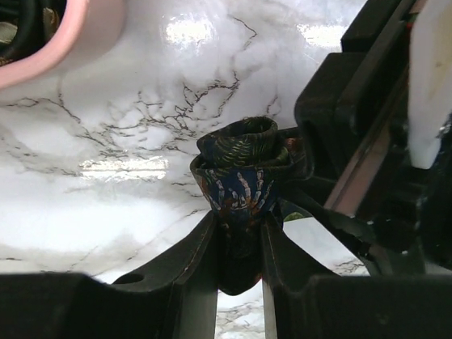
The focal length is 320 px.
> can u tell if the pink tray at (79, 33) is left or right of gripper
left
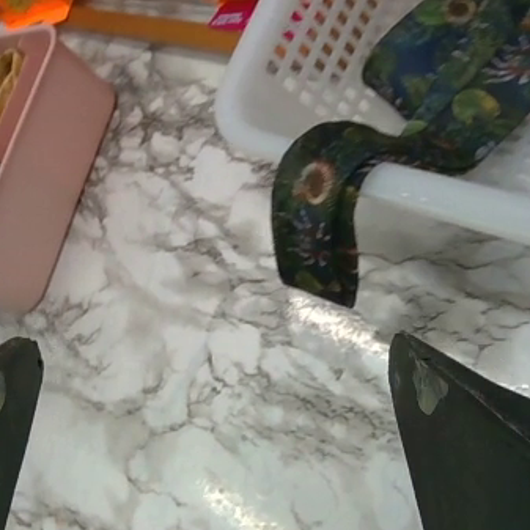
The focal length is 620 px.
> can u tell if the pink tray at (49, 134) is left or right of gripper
left
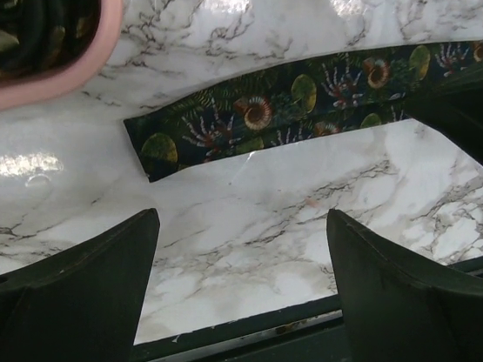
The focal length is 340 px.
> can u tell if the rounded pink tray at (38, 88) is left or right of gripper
left
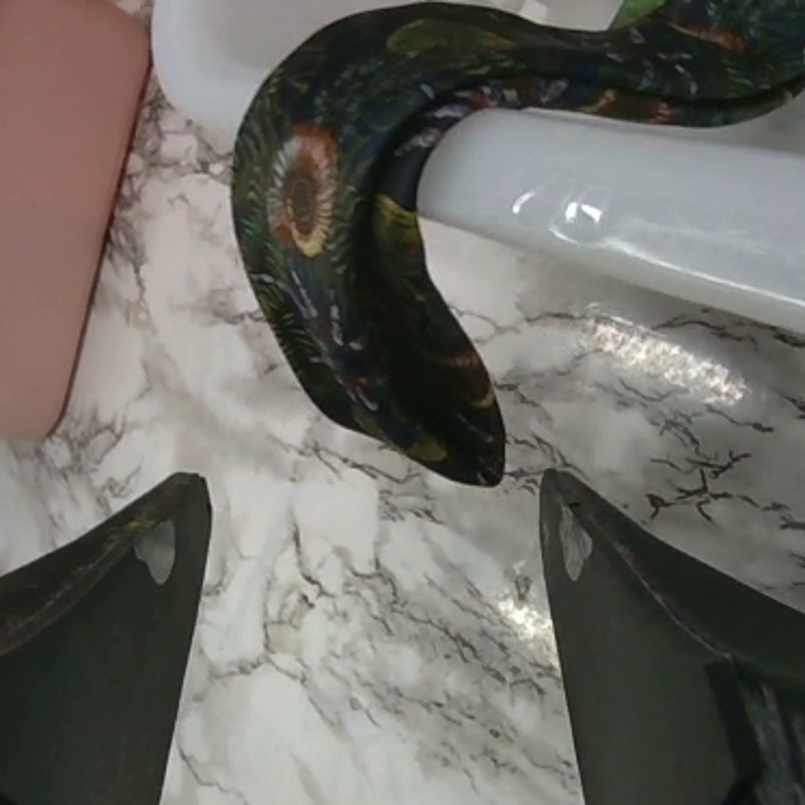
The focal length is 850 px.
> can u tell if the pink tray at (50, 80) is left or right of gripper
left
